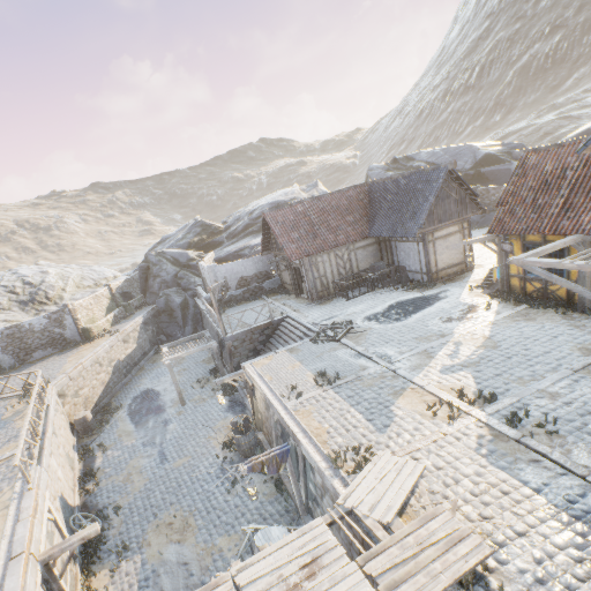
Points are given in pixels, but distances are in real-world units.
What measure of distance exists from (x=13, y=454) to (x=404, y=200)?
22434mm

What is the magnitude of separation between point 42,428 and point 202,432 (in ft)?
23.1

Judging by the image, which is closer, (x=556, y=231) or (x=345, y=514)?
(x=345, y=514)

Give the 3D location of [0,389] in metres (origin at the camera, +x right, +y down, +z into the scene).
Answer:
(-18.34, 5.83, 21.21)

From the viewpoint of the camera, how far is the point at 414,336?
1551cm

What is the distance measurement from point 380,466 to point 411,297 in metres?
12.7

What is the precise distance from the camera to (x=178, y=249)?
37878 mm

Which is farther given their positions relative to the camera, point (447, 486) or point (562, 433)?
point (562, 433)

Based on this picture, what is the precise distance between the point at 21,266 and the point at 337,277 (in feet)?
118

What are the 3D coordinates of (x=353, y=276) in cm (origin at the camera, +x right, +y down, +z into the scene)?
(357, -113, 2365)

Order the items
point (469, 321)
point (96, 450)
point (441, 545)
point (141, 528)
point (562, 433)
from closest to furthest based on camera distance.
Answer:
point (441, 545) < point (562, 433) < point (141, 528) < point (469, 321) < point (96, 450)

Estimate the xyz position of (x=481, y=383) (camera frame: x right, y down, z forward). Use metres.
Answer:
(5.54, 2.68, 11.41)

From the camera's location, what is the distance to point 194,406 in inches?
811

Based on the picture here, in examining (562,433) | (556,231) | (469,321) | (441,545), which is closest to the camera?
(441,545)

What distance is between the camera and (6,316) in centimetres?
2880

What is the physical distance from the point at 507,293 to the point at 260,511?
544 inches

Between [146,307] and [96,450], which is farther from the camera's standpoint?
[146,307]

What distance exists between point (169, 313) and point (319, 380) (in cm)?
2328

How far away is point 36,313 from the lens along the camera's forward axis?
30659 mm

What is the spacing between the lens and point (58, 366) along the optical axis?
23008 millimetres

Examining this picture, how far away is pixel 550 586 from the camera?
5850 mm

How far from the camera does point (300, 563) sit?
261 inches

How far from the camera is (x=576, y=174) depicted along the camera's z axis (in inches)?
570
